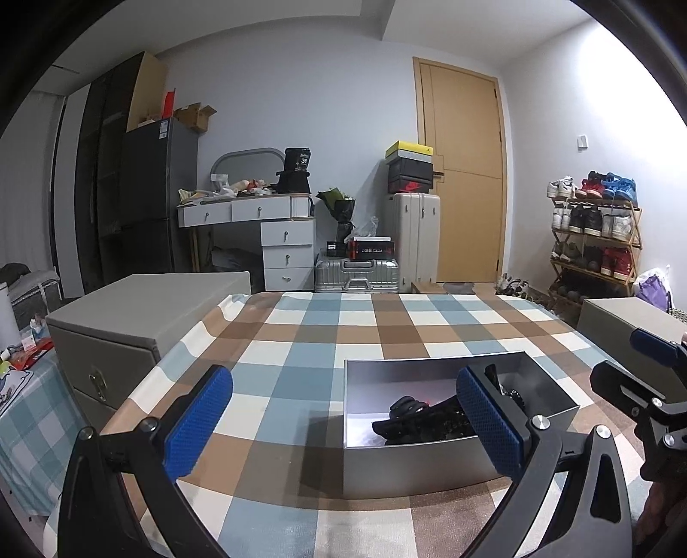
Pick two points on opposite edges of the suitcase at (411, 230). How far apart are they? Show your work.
Actual size ≈ 58.0 cm
Opposite edges: (411, 193), (411, 283)
Size in pixels = 283 - 193 = 90 px
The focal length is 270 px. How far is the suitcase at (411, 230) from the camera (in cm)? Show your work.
Distance = focal length · actual size / size in pixels = 270 · 58.0 / 90 = 174.0 cm
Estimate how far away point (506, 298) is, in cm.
55.6
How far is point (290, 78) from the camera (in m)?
1.650
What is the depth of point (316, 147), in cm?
186.3
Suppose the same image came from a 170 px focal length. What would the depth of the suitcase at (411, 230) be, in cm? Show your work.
Distance = focal length · actual size / size in pixels = 170 · 58.0 / 90 = 109.6 cm
